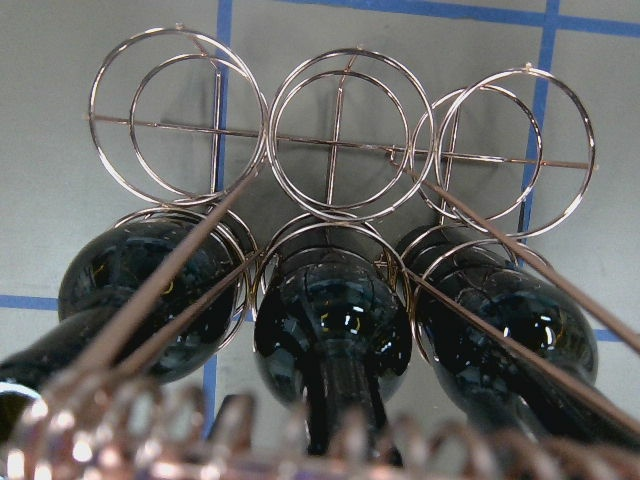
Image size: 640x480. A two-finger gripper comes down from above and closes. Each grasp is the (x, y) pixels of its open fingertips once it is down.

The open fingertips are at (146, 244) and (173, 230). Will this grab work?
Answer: No

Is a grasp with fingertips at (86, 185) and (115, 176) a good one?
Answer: No

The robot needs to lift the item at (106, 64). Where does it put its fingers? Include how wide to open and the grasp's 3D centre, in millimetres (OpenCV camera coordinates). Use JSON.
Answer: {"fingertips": [[81, 148], [121, 136]], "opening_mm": 30, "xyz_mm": [-160, -68, 329]}

